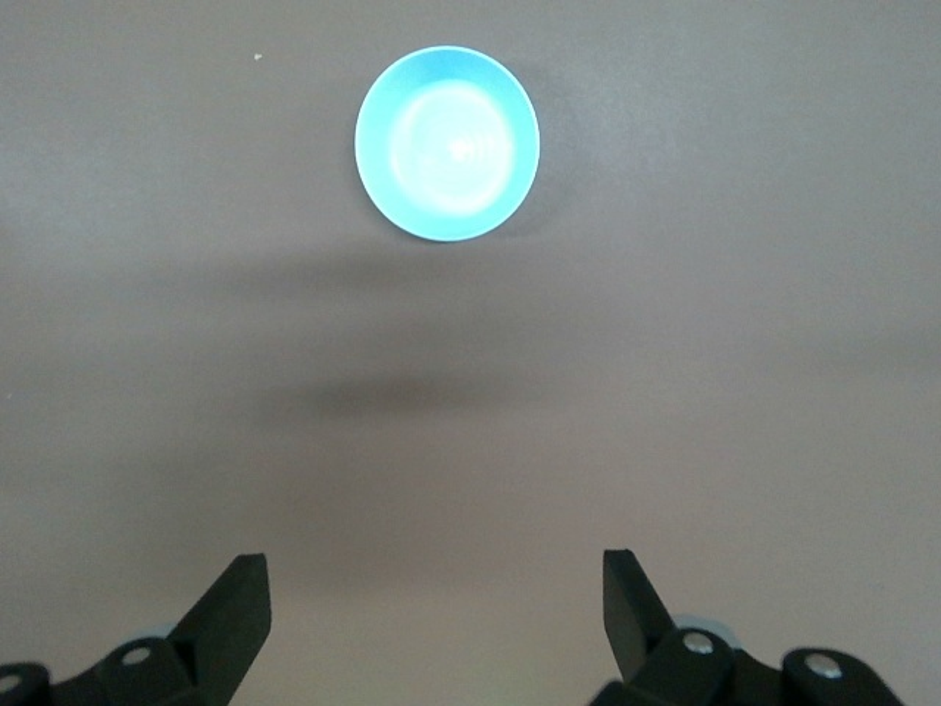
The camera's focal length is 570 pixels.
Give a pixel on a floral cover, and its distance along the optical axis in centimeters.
can't see any floral cover
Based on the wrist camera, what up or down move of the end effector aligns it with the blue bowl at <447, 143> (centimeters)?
18.3 up
